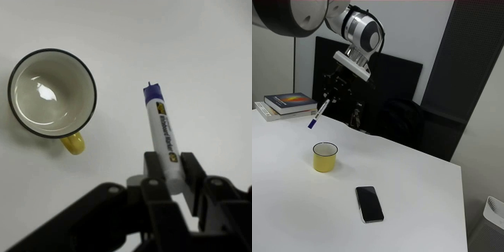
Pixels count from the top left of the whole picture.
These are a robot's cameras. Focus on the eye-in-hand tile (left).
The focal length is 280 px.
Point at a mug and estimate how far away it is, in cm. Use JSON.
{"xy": [52, 111], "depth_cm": 37.2}
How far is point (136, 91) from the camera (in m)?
0.438
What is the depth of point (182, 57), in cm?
47.3
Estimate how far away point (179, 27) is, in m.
0.468
